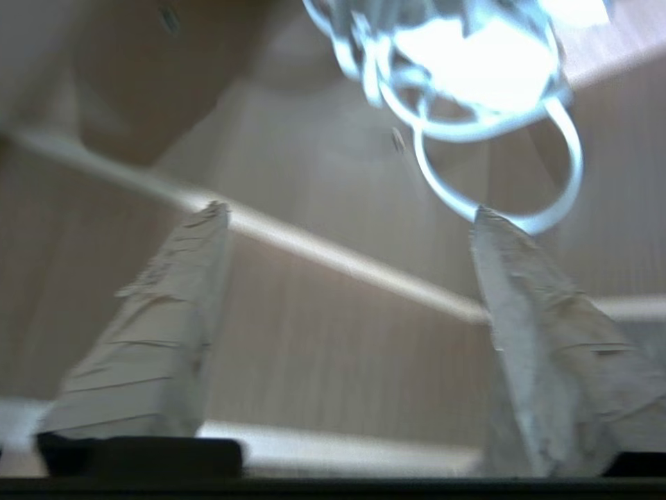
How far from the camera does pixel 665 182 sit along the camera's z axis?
0.181m

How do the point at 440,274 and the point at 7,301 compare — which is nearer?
the point at 7,301

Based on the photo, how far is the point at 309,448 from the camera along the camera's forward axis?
16.8cm

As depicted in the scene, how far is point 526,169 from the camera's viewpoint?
0.234m

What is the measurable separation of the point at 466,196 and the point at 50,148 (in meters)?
0.179

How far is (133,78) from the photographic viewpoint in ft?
0.478

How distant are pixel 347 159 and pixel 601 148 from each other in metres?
0.115

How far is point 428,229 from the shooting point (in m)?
0.207

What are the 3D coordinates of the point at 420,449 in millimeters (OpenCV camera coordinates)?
(42, 97, 217)

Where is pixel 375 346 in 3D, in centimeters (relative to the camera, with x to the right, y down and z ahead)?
(1.8, 4.2, 19.8)

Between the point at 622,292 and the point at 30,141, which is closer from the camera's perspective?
the point at 30,141

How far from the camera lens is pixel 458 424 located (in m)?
0.233

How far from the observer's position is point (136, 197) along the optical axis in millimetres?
141

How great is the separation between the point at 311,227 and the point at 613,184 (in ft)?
0.439

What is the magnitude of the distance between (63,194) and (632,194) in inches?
8.47

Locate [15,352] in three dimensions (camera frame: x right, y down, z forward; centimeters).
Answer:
(-9.0, 2.9, 12.0)

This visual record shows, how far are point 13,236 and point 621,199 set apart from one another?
0.226 meters

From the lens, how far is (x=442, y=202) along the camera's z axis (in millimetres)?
214

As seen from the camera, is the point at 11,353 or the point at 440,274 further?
the point at 440,274

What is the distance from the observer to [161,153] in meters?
0.148
